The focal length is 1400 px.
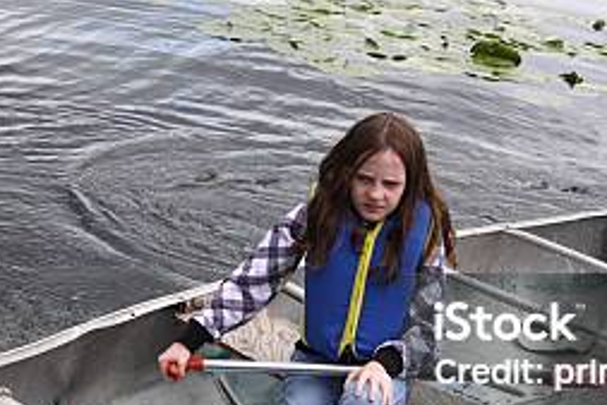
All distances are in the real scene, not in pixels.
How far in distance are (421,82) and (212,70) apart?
1.63 metres

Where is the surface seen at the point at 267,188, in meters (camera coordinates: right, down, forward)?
(-0.22, -0.09, 8.45)

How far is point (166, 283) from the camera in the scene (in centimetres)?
712

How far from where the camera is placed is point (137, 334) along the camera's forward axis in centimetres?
529

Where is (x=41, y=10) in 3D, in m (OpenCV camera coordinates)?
(-2.00, -1.47, 10.66)

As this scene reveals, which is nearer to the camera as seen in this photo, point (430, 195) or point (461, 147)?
point (430, 195)

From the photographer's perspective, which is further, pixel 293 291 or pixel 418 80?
pixel 418 80

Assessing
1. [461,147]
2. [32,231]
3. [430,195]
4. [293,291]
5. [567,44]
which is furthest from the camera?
[567,44]

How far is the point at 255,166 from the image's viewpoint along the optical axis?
8.71 meters

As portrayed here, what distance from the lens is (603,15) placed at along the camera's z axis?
12895 millimetres

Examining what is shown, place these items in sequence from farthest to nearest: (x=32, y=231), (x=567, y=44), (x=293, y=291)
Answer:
(x=567, y=44)
(x=32, y=231)
(x=293, y=291)

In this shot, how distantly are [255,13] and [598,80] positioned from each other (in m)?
2.77

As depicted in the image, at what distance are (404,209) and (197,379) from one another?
4.15ft

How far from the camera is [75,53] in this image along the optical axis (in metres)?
9.90

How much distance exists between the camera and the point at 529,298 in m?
6.94

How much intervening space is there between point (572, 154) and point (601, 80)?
1711mm

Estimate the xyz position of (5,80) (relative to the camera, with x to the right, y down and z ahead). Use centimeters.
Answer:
(-198, -81, 929)

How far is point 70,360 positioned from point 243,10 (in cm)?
655

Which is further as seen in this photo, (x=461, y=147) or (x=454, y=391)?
(x=461, y=147)

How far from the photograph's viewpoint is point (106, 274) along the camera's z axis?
707 centimetres

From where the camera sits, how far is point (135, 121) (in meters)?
9.00

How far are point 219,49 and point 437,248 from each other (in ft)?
18.8

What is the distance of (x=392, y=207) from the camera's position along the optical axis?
4782 millimetres
